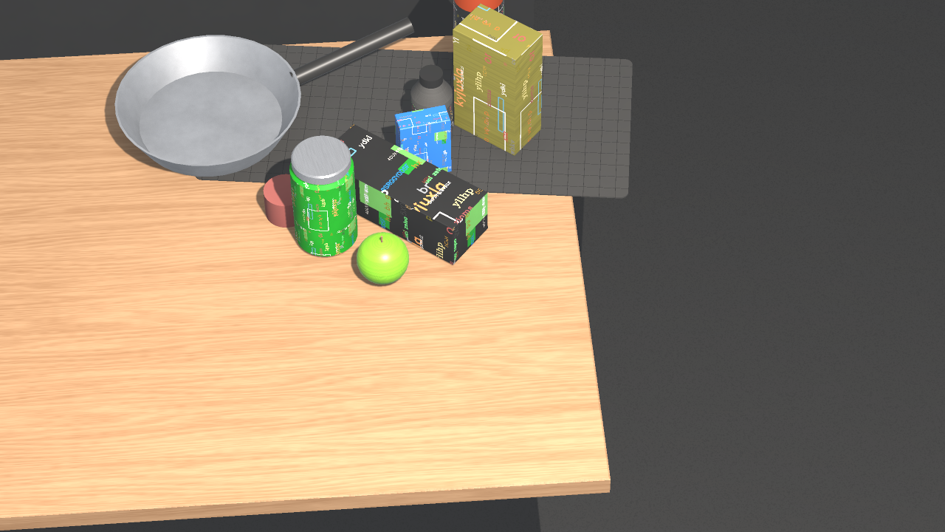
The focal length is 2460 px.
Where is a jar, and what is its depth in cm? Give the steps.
Pixel: (323, 196)
Edge pixels: (319, 136), (327, 256)
Size in the image = sqrt((327 - 319)**2 + (256 - 136)**2) = 120 px
True size ~ 15.6 cm
Distance from the camera = focal length * true size / size in the image = 2460 * 15.6 / 120 = 319.8 cm
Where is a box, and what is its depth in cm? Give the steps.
Pixel: (415, 196)
Edge pixels: (354, 169), (481, 234)
Size in the image = sqrt((481 - 354)**2 + (234 - 169)**2) = 143 px
True size ~ 17.7 cm
Distance from the camera = focal length * true size / size in the image = 2460 * 17.7 / 143 = 304.5 cm
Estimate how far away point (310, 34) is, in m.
3.739
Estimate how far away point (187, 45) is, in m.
3.249
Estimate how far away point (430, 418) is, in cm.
288.4
